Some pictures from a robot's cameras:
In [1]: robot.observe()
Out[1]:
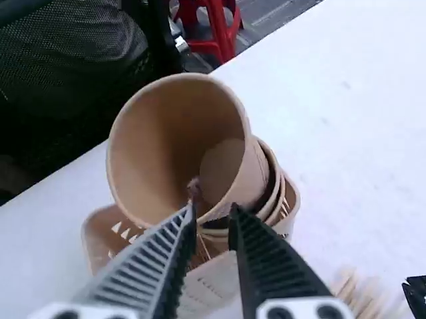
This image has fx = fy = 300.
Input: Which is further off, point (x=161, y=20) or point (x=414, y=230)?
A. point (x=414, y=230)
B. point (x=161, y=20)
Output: B
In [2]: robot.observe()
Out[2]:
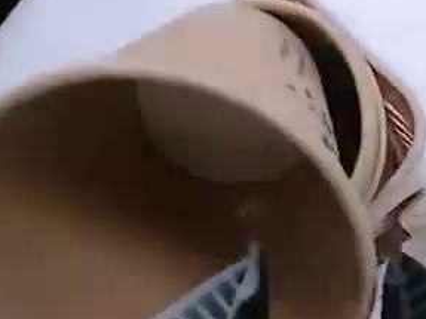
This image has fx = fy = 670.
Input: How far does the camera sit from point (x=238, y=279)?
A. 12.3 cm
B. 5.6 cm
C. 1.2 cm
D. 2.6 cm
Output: A
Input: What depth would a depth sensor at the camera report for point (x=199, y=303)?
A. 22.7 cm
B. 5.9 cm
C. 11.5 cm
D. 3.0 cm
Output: C
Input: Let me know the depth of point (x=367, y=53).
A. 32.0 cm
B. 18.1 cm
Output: A
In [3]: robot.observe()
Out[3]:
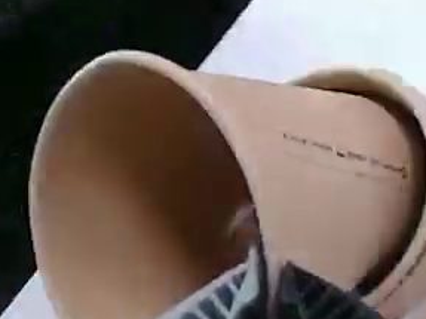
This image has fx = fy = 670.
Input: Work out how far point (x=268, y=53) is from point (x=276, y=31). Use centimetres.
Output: 1.6 cm.
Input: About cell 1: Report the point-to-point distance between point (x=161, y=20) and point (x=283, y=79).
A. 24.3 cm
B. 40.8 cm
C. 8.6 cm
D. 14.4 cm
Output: A
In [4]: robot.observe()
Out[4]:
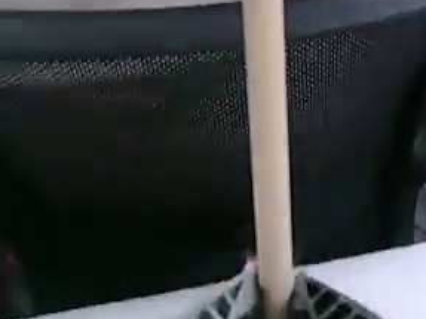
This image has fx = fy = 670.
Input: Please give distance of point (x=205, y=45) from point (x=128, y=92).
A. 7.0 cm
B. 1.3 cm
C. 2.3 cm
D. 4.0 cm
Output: A
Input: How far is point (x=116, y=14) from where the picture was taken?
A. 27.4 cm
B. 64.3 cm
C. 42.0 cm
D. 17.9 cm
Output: C
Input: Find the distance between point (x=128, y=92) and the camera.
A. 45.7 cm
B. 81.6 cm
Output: A
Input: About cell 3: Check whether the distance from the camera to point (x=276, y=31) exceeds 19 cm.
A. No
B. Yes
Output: B
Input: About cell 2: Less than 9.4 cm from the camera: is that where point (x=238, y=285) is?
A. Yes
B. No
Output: B
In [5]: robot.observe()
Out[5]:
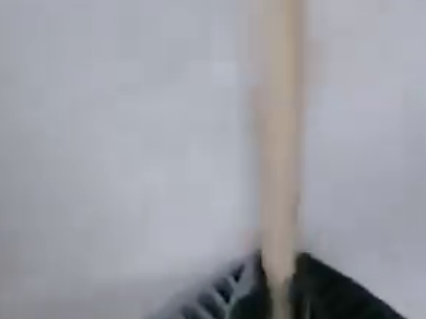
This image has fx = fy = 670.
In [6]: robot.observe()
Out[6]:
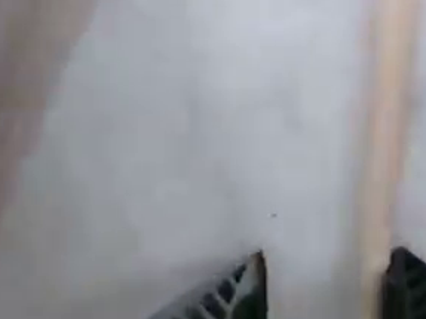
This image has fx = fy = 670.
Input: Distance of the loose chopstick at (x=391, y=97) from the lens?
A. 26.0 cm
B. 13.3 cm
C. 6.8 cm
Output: B
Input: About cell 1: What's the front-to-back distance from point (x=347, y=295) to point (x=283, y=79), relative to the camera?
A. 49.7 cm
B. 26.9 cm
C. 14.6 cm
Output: C
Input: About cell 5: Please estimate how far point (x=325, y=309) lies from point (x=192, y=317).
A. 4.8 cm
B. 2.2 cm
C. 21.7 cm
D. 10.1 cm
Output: B
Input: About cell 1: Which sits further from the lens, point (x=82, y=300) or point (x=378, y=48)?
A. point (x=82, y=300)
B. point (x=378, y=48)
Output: B
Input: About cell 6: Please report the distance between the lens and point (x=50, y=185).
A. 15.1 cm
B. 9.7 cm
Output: A
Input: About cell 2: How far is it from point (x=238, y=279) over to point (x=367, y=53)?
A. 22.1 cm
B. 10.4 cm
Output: A
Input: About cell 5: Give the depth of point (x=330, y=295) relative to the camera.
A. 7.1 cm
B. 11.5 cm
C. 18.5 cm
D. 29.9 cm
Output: B
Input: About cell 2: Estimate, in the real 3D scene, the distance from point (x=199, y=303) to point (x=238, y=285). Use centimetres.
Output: 0.9 cm.
